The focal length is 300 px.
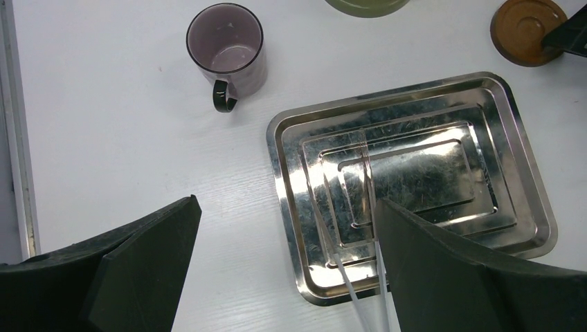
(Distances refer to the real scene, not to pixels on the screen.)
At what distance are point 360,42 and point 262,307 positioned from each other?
0.391 m

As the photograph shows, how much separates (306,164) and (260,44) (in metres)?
0.161

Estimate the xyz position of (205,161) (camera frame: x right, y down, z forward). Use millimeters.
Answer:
(-126, -11, 408)

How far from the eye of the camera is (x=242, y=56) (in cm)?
41.9

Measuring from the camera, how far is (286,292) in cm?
38.4

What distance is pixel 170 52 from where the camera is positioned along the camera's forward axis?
432 mm

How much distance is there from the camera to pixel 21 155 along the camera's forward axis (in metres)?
0.418

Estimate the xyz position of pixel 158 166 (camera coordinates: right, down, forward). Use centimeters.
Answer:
(-18.9, -0.4, 40.6)

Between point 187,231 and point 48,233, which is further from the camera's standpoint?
point 48,233

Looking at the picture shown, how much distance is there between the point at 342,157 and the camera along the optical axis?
16.12 inches

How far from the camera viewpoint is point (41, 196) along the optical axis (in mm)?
398

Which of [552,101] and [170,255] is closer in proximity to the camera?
[170,255]

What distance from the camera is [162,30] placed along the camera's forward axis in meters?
0.437

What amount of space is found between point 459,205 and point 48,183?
1.823ft

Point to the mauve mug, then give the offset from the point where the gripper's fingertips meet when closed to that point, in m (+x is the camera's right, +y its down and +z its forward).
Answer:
(224, 48), offset (-0.096, -0.183, 0.264)

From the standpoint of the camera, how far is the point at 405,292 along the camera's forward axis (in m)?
0.109

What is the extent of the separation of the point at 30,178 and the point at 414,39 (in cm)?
57.5
